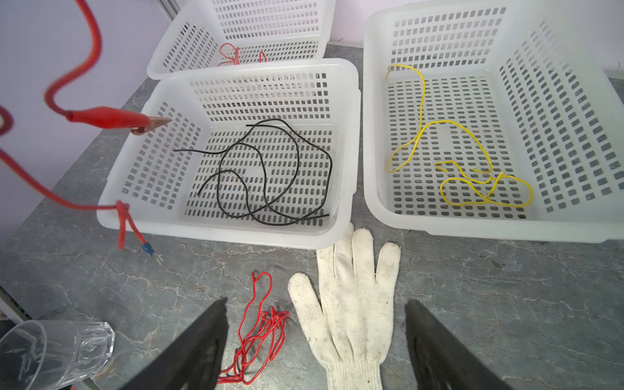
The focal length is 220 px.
Prompt: can u tell if the white glove @ (351,296) is left or right of gripper
Tell me briefly.
Response: Easy: right.

Prompt: Along the direction of approach, how far does the white glove @ (351,296) lie ahead of the tips? Tell me briefly.
Response: Still 13 cm.

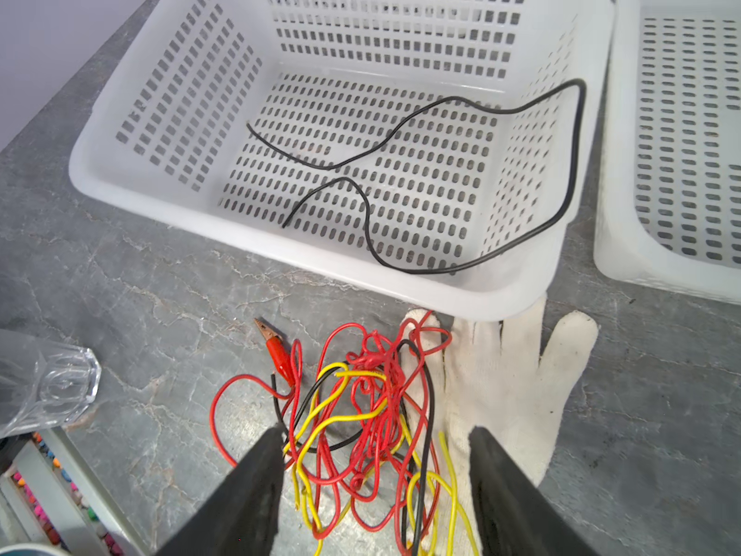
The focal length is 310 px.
Prompt: can u tell if the red clip @ (278,353) is left or right of gripper
Tell me briefly.
Response: Easy: left.

Prompt: Along the direction of approach, how far does the red clip @ (278,353) lie ahead of the tips? Tell me briefly.
Response: Still 14 cm.

